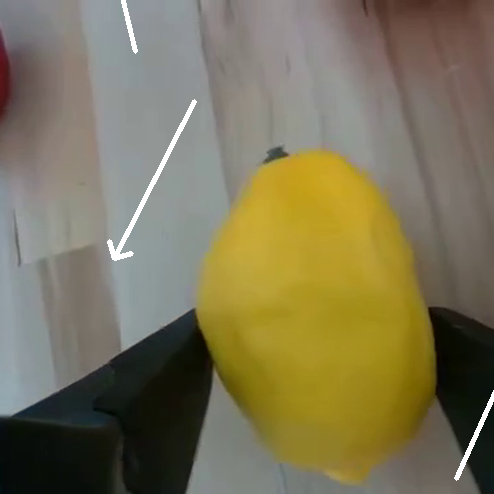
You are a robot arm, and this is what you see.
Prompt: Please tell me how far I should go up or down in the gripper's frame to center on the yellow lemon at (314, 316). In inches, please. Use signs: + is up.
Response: +0.7

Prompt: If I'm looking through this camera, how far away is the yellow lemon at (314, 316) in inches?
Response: 3.1

